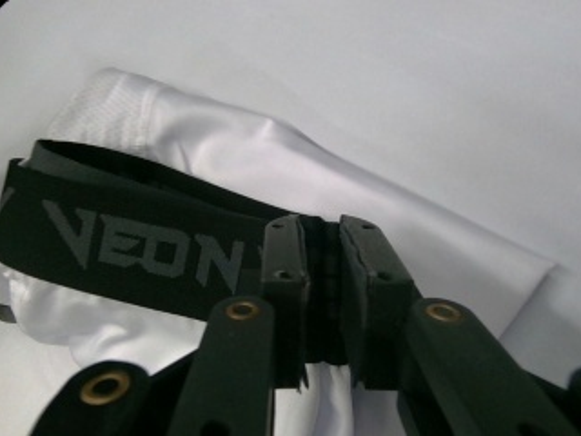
Compare point x=39, y=122 with point x=433, y=249: which one is closer to the camera? -> Point x=433, y=249 is nearer the lens.
How far from the camera would you say point x=496, y=169 is? -> Around 13.4 centimeters.
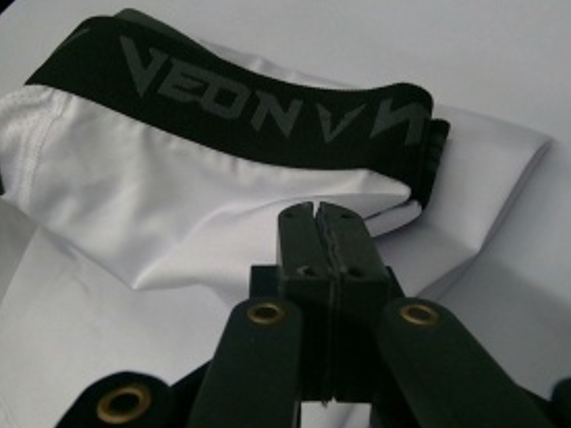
Compare point x=32, y=165 with point x=123, y=337: which one is closer to the camera? -> Point x=32, y=165 is nearer the lens.
How far from the camera would you say point x=69, y=181 is? -> Around 15.9 centimeters.
